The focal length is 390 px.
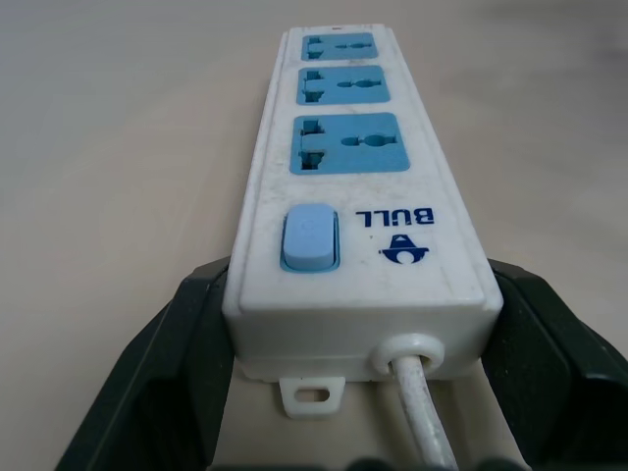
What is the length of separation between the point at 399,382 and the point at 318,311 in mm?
24

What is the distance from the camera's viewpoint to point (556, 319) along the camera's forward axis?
0.07 meters

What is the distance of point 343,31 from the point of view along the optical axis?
18.0cm

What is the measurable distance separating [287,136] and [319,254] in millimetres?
53

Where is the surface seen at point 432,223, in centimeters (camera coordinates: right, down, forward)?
(2.7, -0.3, 8.8)

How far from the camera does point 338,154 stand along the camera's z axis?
0.359 feet

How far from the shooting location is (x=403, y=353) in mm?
81

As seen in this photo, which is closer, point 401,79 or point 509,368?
point 509,368

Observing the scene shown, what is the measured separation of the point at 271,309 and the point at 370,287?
0.065ft

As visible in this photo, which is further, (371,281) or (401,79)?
(401,79)

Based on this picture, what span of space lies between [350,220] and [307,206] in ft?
0.03

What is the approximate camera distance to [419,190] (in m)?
0.10

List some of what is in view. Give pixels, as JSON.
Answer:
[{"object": "thin white cord", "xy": [421, 417]}]

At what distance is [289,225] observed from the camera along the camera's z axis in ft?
0.28

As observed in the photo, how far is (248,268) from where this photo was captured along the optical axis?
81mm

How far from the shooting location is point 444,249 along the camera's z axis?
82 millimetres

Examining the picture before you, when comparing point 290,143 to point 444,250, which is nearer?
point 444,250

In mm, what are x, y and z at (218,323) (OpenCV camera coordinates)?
(-19, 17, 75)
